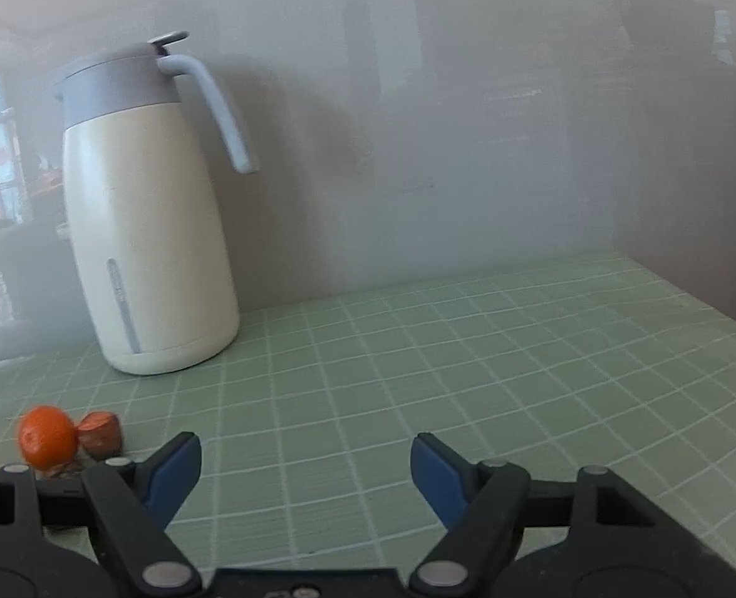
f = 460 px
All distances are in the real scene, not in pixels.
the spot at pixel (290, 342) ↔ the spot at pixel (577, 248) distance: 37 cm
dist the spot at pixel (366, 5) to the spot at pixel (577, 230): 34 cm
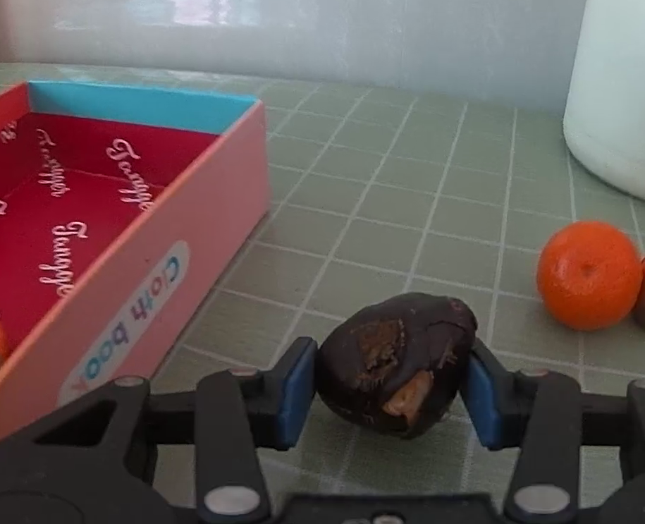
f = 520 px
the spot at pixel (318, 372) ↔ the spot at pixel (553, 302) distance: 10 cm
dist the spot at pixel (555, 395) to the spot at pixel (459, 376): 4 cm
